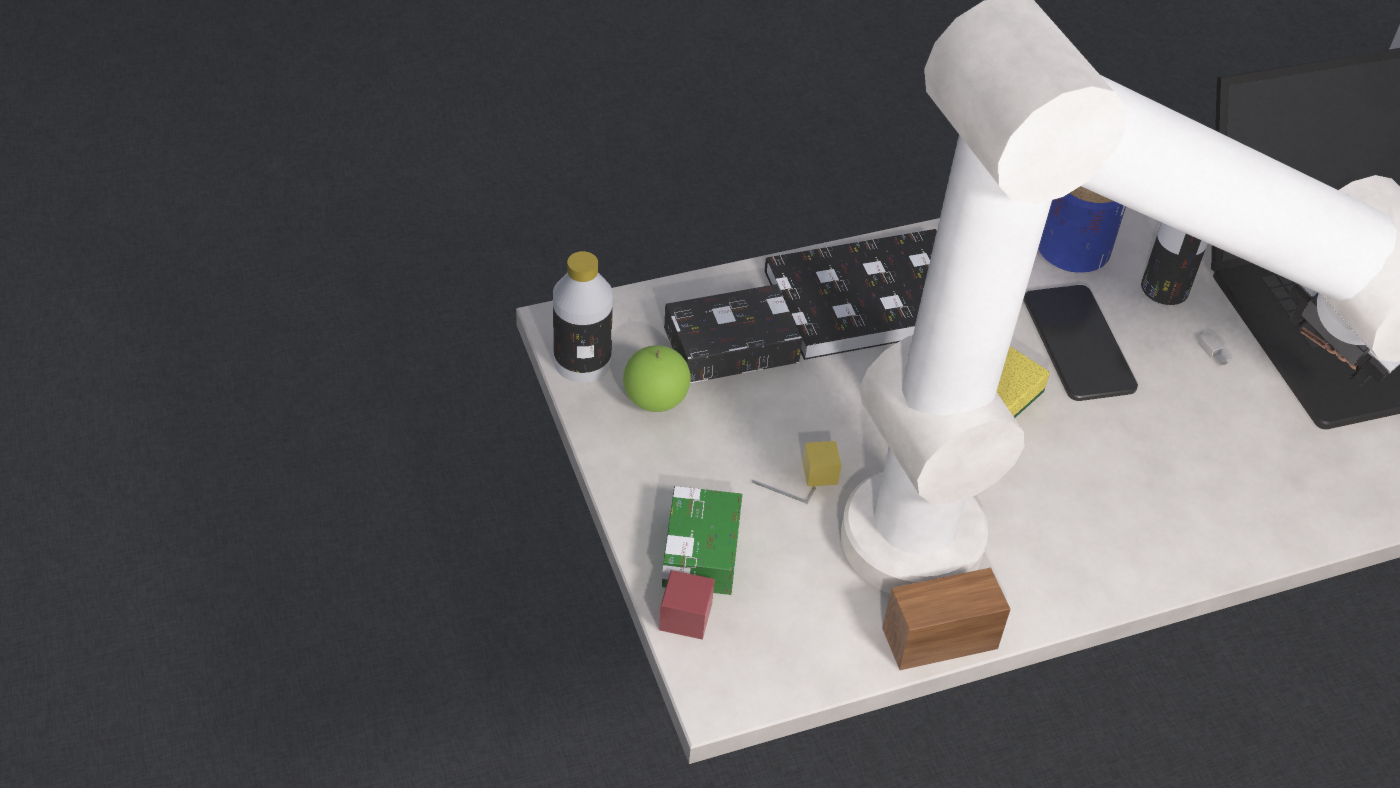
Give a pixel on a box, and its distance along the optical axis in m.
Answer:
(733, 332), 1.802 m

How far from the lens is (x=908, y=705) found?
2.568m

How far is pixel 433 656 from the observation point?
2.583 metres

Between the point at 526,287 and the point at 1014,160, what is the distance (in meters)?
1.945

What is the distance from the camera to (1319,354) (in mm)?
1861

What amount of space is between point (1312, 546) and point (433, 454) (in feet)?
5.049

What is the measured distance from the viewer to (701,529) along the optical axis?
64.06 inches

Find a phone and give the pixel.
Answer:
[1080, 343]

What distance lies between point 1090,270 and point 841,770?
0.905 metres

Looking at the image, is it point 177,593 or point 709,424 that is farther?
point 177,593

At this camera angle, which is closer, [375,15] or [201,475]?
[201,475]

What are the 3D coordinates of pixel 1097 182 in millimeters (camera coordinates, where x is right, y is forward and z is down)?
(296, 1296, -158)

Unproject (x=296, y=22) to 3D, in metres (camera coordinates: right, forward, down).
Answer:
(-0.831, 3.585, -0.766)

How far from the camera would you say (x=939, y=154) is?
11.182ft

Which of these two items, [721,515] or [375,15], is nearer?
[721,515]

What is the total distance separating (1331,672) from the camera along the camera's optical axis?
8.676 ft

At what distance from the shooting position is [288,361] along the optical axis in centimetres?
296.0

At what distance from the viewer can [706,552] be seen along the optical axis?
1.610 metres

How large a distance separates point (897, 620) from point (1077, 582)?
207 mm
